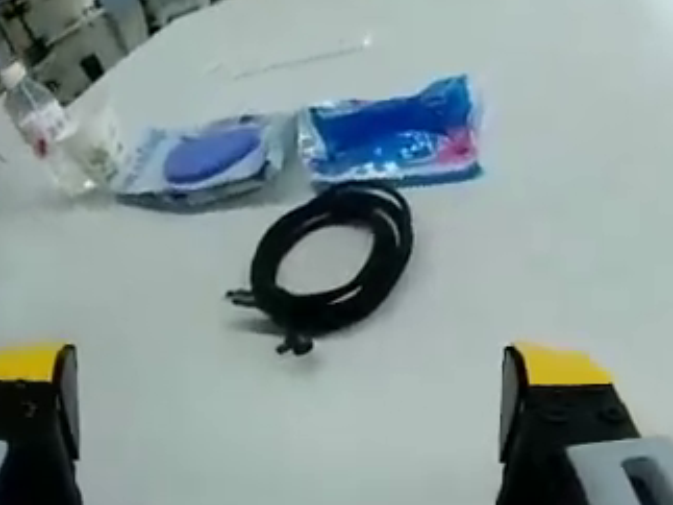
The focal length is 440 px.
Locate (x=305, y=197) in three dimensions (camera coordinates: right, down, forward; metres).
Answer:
(-0.023, -0.041, 0.327)

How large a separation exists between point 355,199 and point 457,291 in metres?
0.098

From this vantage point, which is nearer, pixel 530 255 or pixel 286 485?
pixel 286 485

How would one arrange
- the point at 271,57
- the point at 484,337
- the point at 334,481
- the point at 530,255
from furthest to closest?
1. the point at 271,57
2. the point at 530,255
3. the point at 484,337
4. the point at 334,481

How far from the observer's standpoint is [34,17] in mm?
3896

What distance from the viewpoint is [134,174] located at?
1.391ft

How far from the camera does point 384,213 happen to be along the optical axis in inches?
10.73

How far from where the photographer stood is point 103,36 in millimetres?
3775

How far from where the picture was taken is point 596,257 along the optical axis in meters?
0.207

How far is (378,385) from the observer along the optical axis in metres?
0.207

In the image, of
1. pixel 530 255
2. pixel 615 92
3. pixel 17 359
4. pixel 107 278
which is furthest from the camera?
pixel 107 278

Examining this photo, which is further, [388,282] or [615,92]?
[615,92]

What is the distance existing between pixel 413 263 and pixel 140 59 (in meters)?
0.939

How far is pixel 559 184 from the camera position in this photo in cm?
24.9

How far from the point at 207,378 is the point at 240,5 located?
98.8 cm

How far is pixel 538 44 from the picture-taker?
1.196 ft

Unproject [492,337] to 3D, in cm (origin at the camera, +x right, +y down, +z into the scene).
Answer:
(7.6, 4.4, 20.3)

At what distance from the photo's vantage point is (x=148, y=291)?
30.5 cm

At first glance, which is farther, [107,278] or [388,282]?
[107,278]

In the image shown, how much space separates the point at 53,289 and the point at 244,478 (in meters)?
0.273

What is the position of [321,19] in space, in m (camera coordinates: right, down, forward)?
(-0.017, -0.366, 0.629)

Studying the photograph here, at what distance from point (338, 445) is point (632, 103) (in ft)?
0.998

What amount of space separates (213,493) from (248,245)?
17.5cm
